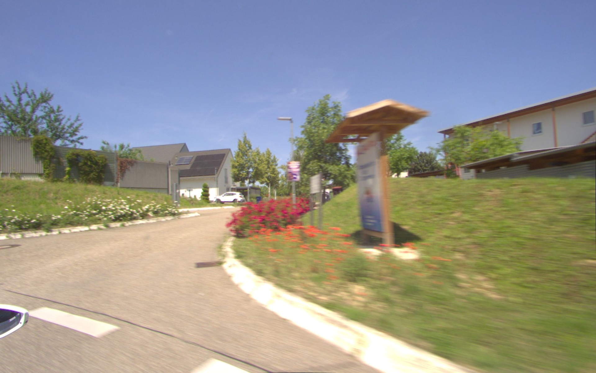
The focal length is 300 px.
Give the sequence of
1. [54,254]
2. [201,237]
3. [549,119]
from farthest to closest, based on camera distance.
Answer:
[549,119]
[201,237]
[54,254]

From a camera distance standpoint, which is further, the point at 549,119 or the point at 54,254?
the point at 549,119

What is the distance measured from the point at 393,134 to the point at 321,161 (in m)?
13.5

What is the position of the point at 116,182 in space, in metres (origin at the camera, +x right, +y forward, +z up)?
(-16.57, 27.81, 0.81)

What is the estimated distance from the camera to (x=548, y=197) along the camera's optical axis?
17.4 ft

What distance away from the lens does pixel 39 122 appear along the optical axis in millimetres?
27388

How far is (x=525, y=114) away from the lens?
97.1ft

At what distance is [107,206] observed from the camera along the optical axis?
44.7 ft

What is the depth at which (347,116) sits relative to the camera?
199 inches

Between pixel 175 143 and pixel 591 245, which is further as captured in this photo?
pixel 175 143

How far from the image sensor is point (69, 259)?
6.75 meters

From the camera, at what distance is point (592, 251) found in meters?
3.91

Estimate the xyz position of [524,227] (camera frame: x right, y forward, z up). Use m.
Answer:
(3.64, 4.91, -0.54)

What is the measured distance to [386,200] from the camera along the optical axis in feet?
17.4

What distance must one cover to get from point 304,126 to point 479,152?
31.1 ft

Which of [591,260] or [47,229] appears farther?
[47,229]

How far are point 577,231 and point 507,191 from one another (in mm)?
1829

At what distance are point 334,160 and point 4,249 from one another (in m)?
16.1

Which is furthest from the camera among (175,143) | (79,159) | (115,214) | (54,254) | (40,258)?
(175,143)

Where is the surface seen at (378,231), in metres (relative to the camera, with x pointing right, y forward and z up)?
(1.50, 5.71, -0.71)

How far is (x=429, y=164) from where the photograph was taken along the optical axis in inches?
3075

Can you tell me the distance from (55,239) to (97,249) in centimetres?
250

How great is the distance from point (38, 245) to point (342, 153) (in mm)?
17726
